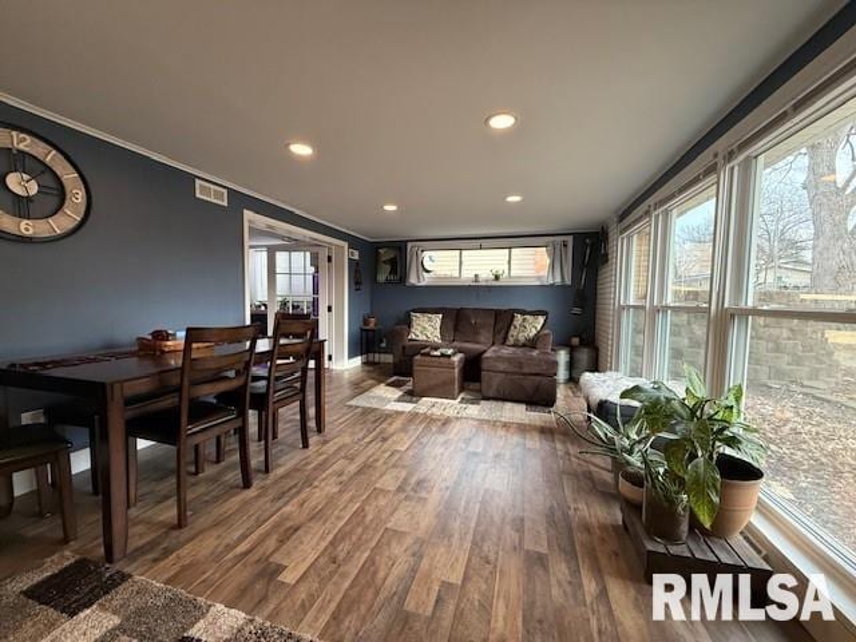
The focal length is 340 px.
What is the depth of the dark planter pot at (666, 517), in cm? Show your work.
Opposite edges: (646, 483), (683, 543)
Real size ≈ 29.2 cm
Size in the image = sqrt((683 - 646)^2 + (543 - 483)^2) = 70 px
Depth = focal length * real size / size in the image = 340 * 29.2 / 70 = 141.8 cm
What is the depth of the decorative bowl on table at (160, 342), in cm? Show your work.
Opposite edges: (136, 341), (184, 341)
Real size ≈ 29.8 cm
Size in the image = 184 - 136 = 48 px
Depth = focal length * real size / size in the image = 340 * 29.8 / 48 = 211.1 cm
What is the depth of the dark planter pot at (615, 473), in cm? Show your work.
Opposite edges: (615, 459), (616, 491)
Real size ≈ 19.9 cm
Size in the image = sqrt((616 - 615)^2 + (491 - 459)^2) = 32 px
Depth = focal length * real size / size in the image = 340 * 19.9 / 32 = 211.4 cm
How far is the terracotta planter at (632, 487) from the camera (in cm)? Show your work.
Opposite edges: (630, 469), (630, 503)
Real size ≈ 17.9 cm
Size in the image = 503 - 469 = 34 px
Depth = focal length * real size / size in the image = 340 * 17.9 / 34 = 179.0 cm
